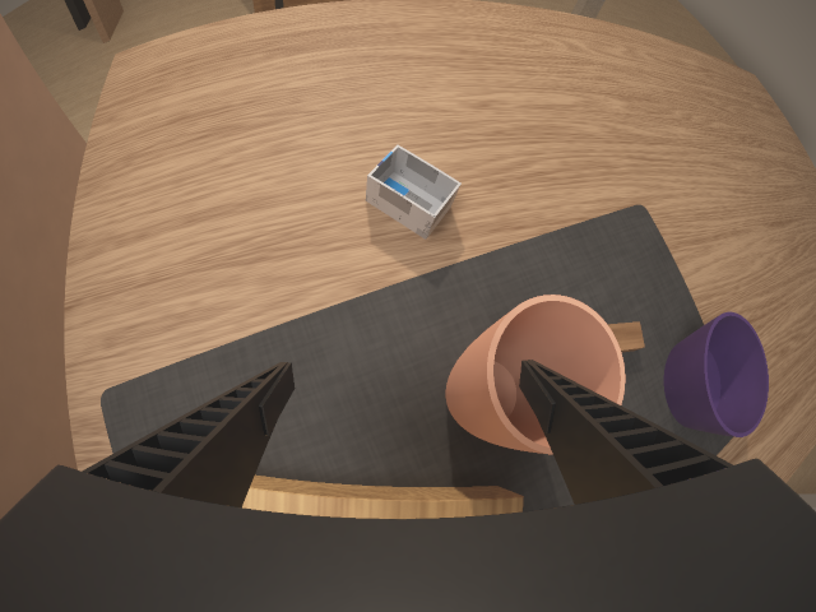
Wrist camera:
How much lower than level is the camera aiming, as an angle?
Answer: 71°
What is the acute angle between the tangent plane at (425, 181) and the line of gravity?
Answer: 1°
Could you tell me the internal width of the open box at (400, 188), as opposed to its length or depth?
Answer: 1.6 inches
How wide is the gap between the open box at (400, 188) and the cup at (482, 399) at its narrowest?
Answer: 4.0 inches
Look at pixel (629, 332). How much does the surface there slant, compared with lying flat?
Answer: 0°
